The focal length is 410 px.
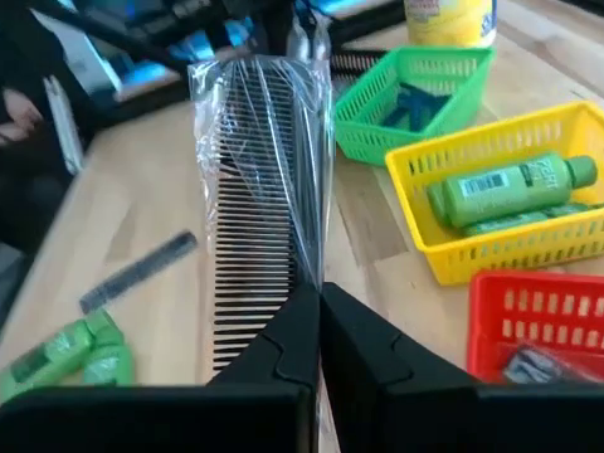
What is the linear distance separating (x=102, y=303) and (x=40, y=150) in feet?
1.839

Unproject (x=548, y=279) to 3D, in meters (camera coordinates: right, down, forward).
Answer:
(0.131, 0.029, 0.224)

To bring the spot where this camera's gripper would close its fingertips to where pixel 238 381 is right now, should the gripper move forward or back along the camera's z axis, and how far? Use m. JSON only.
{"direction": "back", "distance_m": 0.052}

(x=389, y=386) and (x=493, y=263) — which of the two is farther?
(x=493, y=263)

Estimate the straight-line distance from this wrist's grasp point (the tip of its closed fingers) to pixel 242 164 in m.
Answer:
0.042

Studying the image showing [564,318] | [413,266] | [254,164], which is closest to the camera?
[254,164]

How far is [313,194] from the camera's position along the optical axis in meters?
0.110

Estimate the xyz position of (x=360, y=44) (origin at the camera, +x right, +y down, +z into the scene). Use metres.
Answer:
(0.096, -0.300, 0.679)

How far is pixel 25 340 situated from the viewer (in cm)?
39.1

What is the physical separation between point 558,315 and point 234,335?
0.691 feet

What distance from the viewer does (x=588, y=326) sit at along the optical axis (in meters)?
0.235

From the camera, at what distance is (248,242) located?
4.31 inches

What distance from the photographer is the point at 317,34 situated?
0.551 metres

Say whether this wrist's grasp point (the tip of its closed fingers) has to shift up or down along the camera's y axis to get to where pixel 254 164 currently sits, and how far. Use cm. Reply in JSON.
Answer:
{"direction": "up", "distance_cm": 3.6}

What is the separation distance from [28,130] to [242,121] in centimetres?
86.1

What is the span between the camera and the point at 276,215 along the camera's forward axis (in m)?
0.110

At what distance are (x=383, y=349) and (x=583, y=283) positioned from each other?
0.200 m

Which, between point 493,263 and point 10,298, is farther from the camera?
point 10,298

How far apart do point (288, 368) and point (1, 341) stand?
46.2 centimetres

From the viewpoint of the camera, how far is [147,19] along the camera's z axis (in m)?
0.932

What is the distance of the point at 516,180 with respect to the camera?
0.967ft

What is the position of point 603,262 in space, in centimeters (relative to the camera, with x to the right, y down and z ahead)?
(20.6, 2.5, 28.7)

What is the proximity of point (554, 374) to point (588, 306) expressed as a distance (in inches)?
1.72

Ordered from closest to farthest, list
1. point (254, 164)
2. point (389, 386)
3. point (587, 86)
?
point (389, 386) < point (254, 164) < point (587, 86)

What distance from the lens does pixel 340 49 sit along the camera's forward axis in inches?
21.40

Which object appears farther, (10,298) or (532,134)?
(10,298)

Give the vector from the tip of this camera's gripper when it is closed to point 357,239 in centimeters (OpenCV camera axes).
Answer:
(4.3, -0.7, 25.5)
